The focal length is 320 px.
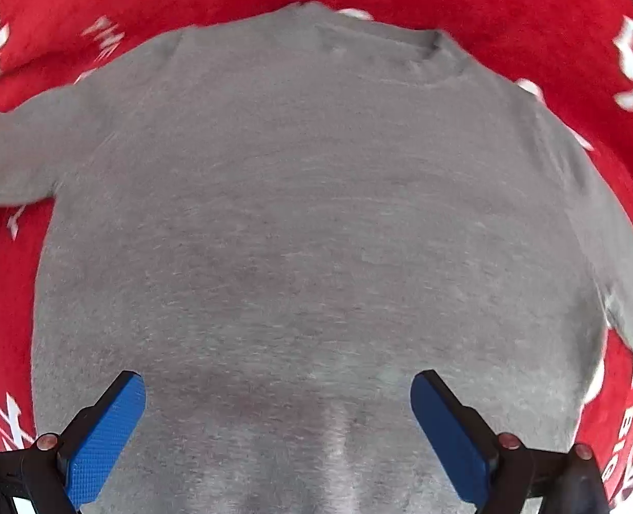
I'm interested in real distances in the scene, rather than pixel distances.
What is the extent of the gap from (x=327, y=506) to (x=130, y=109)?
0.940 feet

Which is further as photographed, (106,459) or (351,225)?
(351,225)

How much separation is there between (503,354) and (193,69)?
0.292 metres

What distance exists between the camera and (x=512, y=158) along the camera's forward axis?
20.2cm

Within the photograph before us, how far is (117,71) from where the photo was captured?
193mm

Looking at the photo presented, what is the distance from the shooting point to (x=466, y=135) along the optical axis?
203 mm

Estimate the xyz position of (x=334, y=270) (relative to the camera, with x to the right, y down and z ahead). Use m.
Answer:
(0.010, 0.007, 0.167)

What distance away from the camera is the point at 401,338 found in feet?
0.521

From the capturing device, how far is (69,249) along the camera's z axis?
0.493 feet

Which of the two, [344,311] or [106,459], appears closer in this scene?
[106,459]

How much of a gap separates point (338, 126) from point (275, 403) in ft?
0.559

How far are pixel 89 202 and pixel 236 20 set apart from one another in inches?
8.01

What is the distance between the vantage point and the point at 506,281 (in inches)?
6.80

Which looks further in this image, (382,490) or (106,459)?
(382,490)

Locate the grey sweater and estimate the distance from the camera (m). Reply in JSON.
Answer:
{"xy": [310, 252], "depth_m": 0.168}

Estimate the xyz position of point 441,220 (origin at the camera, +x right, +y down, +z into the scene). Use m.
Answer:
(0.076, -0.023, 0.181)

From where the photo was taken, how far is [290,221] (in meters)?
0.172

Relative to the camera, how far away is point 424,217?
0.591 feet
